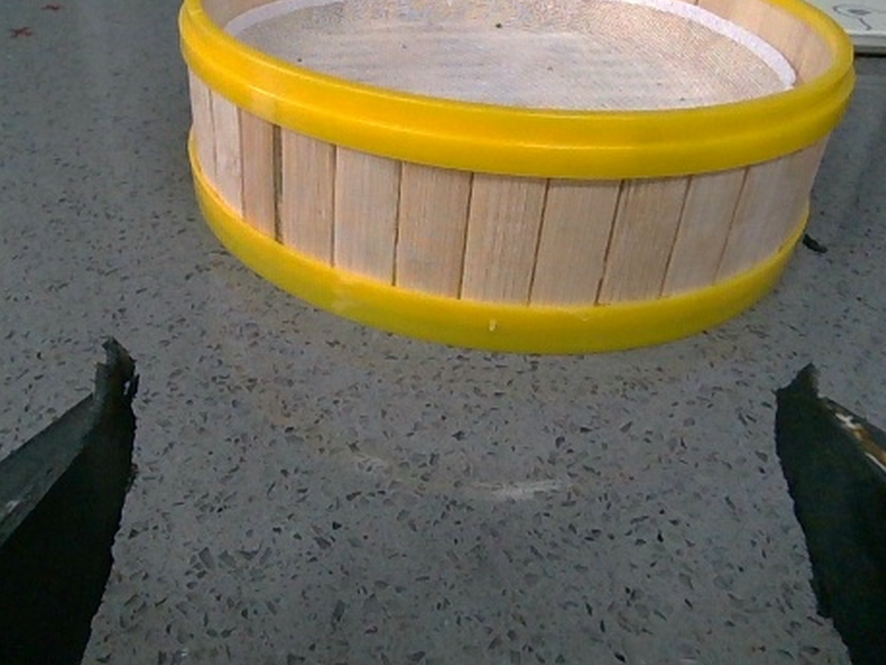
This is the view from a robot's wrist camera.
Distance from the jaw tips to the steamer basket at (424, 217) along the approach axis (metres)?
0.089
